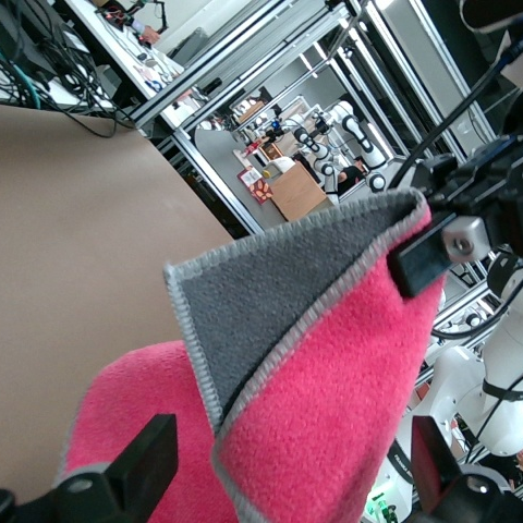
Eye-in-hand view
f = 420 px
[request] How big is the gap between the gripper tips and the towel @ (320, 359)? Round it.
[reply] roughly 0.04 m
